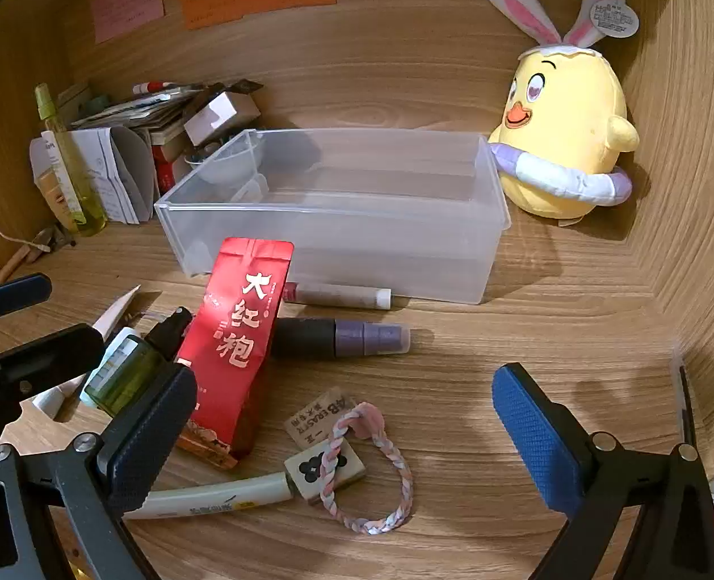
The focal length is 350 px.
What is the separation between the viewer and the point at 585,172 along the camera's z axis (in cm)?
23.6

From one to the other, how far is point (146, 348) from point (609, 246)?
0.406 m

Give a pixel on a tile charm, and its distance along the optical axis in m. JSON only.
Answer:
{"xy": [350, 466], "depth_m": 0.158}

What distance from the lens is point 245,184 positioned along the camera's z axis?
36.4 centimetres

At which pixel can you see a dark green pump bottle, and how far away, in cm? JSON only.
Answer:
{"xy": [131, 375], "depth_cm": 17.5}

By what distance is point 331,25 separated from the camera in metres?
0.325

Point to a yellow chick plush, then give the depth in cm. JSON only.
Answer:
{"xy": [566, 142], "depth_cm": 23.6}

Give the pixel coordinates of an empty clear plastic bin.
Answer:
[339,210]

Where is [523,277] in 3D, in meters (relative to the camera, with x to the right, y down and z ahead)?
(0.137, -0.009, 0.265)

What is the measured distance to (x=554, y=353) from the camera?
0.211 metres

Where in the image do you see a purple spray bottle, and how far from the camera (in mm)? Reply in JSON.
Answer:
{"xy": [344, 338], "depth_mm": 211}

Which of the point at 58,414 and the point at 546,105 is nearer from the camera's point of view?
the point at 58,414

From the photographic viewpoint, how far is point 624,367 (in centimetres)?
19.2

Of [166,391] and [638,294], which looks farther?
[638,294]

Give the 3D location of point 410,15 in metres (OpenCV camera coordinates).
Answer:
(0.065, -0.308, 0.303)

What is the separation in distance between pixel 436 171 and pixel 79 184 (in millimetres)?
439

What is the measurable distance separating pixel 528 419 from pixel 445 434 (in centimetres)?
10.6

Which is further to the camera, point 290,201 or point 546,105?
point 290,201

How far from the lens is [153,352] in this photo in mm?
190

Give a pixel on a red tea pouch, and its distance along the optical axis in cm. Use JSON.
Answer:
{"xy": [236, 347], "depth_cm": 18.8}

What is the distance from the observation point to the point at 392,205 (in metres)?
0.349

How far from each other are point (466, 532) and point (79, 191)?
52.0 centimetres

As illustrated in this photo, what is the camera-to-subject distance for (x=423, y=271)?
237 millimetres
